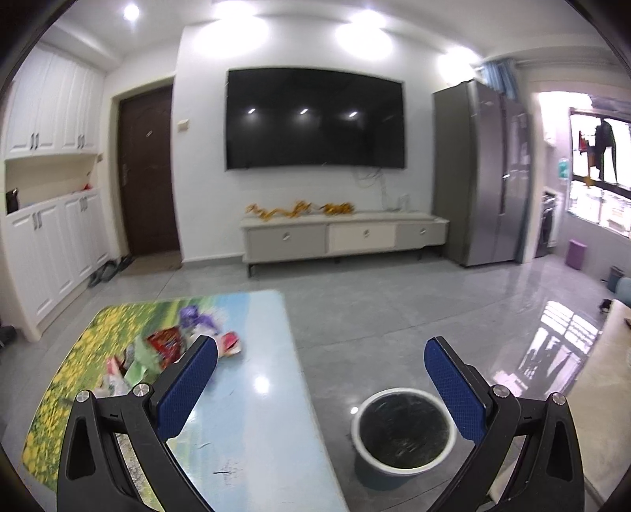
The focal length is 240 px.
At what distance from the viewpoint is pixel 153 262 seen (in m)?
2.132

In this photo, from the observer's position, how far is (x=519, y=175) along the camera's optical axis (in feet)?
5.514

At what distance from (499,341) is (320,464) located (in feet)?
4.147

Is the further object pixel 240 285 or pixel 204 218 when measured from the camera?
pixel 204 218

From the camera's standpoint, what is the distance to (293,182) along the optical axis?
1.890 meters

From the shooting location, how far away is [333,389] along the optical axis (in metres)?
0.858

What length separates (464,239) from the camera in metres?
1.881

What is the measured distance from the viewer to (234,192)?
1819mm

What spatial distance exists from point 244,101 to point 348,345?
1846mm

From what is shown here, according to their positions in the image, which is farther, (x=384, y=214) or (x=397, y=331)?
(x=384, y=214)

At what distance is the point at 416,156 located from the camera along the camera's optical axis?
80.65 inches

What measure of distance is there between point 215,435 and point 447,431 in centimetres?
48.6

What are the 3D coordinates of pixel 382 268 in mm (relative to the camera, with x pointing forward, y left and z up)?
(1975, -510, 0)

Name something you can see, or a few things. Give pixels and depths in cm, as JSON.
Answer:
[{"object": "bin", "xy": [402, 429], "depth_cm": 56.0}, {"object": "pink-white packet", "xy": [228, 343], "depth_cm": 40.5}]

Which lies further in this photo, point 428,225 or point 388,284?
point 428,225

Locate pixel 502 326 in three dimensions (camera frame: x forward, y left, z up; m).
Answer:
(1.125, -1.084, -0.351)

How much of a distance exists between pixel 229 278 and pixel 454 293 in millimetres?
1680

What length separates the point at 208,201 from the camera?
5.893 feet
